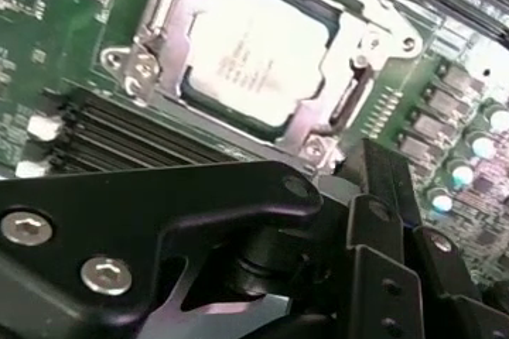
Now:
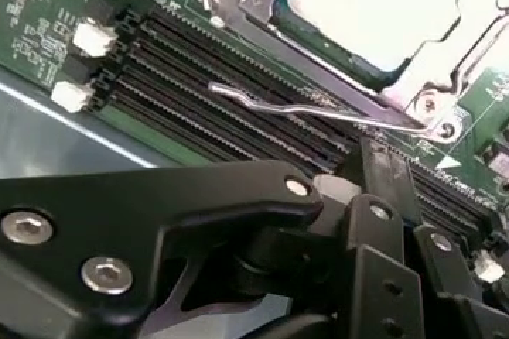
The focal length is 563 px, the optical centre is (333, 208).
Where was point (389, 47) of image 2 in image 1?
[274, 108]
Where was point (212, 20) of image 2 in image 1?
[137, 101]
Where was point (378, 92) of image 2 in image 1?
[273, 143]
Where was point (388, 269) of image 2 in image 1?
on the gripper
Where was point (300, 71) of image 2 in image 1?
[212, 132]
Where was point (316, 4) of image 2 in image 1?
[211, 82]
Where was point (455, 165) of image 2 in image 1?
hidden
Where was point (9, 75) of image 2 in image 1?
out of view
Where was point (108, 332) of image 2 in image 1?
on the gripper
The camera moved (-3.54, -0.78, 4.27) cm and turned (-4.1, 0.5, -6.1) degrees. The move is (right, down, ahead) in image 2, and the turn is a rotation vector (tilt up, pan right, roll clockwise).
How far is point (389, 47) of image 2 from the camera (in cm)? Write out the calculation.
Same point in image 1: (274, 108)
Lens distortion: small
With the camera's turn undone = (274, 108) rotated by (4.1, -0.5, 6.1) degrees = (281, 60)
Shift in x = 281 − 389 = -108 px
Pixels from centre = 281 − 333 = -52 px
Depth = (focal length × move right − pixels from centre × move ahead) ÷ shift = (563 × (-3.54) − (-52) × 4.27) ÷ (-108) = (-1993.02 − (-222.04)) ÷ (-108) = -1770.98 ÷ (-108) = 16.4 cm
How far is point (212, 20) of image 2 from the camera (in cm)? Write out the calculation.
Same point in image 1: (137, 101)
Lens distortion: small
With the camera's turn undone = (137, 101) rotated by (4.1, -0.5, 6.1) degrees = (143, 37)
Shift in x = 143 − 212 = -69 px
Pixels from centre = 143 − 333 = -190 px
Depth = (focal length × move right − pixels from centre × move ahead) ÷ shift = (563 × (-3.54) − (-190) × 4.27) ÷ (-69) = (-1993.02 − (-811.3)) ÷ (-69) = -1181.72 ÷ (-69) = 17.1 cm
